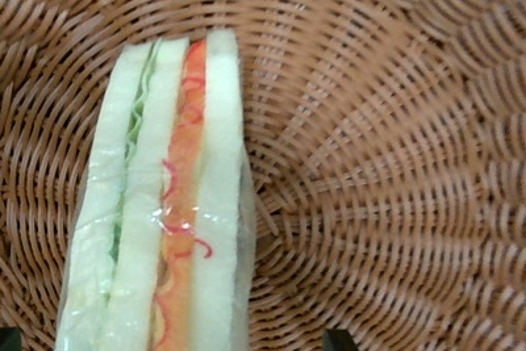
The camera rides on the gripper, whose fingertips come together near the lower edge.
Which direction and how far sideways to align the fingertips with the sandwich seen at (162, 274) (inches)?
Left by 0.1 in
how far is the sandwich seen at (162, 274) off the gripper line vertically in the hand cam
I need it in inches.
Up by 1.1 in
